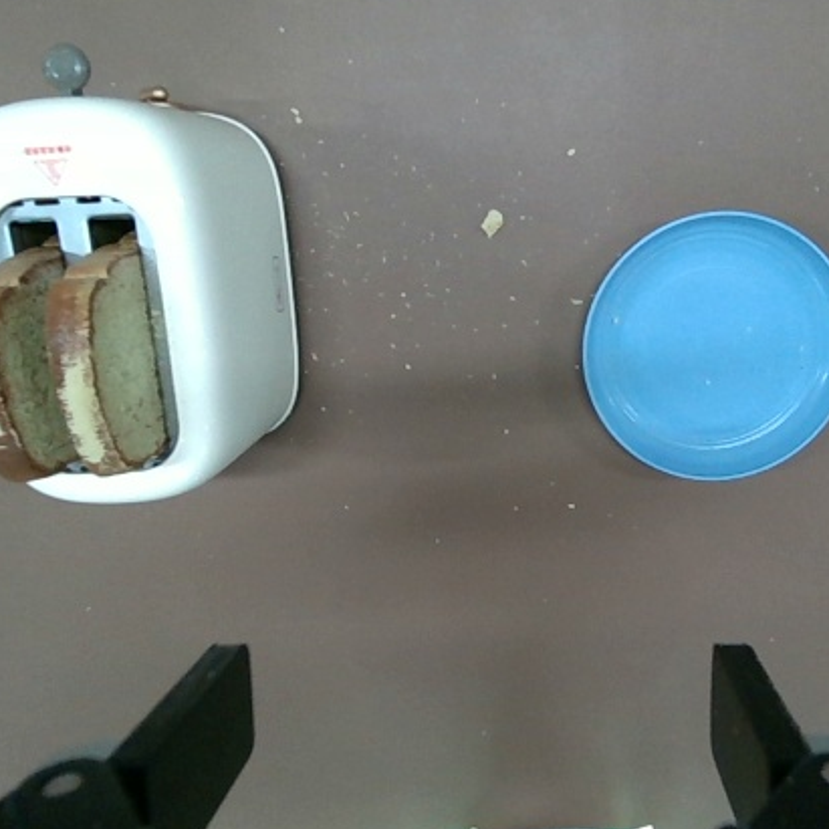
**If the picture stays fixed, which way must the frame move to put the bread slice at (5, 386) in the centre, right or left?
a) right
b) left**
b

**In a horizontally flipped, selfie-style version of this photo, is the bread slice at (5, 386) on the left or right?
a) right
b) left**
a

